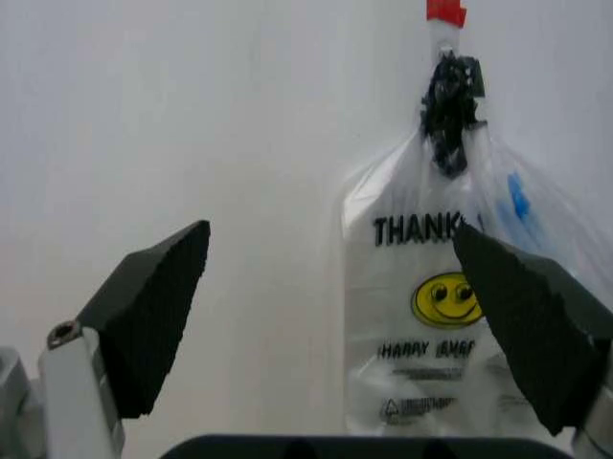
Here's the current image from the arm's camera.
| Distance (the surface at (435, 362), the surface at (481, 206)) (centimetres) | 18.9 |
| range to the surface at (481, 206) (centimetres) | 45.5 |
| camera-to-surface at (30, 145) distance (centimetres) | 43.6 |
| Euclidean distance the surface at (177, 73) to the surface at (30, 145) (centimetres) | 22.4 |
